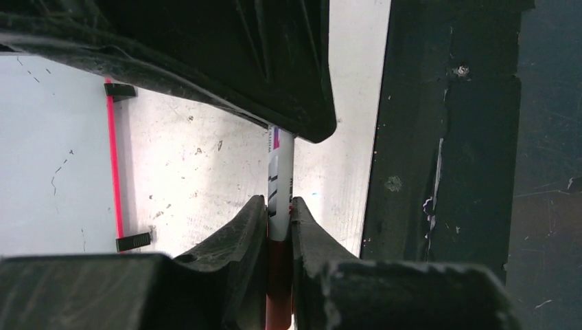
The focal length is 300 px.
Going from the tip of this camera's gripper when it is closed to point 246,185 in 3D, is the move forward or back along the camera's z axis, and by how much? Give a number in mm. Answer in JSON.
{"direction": "forward", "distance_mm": 157}

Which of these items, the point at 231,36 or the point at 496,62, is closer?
the point at 231,36

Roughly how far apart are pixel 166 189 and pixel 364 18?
27.6 centimetres

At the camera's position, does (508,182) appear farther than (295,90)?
Yes

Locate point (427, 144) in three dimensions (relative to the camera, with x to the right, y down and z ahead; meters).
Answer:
(0.136, -0.024, 0.292)

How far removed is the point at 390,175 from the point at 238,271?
252 mm

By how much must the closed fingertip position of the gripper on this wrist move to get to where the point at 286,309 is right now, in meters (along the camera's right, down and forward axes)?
(0.004, 0.039, -0.032)

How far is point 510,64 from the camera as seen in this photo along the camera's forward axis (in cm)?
29.0

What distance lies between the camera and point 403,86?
0.300 metres

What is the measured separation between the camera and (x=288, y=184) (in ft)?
0.383

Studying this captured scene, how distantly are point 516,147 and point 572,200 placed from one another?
6.8 centimetres

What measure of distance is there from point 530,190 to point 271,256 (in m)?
0.285

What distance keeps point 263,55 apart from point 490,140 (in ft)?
0.930

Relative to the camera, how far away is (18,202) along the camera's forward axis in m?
0.232

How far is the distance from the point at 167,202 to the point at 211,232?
0.057 m

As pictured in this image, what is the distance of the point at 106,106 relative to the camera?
303 millimetres

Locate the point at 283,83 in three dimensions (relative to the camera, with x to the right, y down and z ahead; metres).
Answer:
(-0.002, -0.027, 0.095)

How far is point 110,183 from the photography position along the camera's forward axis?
29.4 centimetres

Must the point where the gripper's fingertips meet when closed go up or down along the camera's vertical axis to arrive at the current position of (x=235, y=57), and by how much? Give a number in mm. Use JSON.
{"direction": "up", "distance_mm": 48}

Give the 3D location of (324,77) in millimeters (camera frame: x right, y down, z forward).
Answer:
(12, -32, 104)

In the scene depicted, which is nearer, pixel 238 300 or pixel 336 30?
pixel 238 300

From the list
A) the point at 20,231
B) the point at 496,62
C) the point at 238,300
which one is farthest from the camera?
the point at 496,62

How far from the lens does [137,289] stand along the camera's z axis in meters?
0.032

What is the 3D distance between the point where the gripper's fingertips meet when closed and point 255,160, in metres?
0.163

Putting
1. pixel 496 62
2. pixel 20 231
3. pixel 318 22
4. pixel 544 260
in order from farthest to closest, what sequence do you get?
pixel 496 62 > pixel 544 260 > pixel 20 231 > pixel 318 22

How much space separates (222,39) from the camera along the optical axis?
0.079m

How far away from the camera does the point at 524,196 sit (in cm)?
27.8
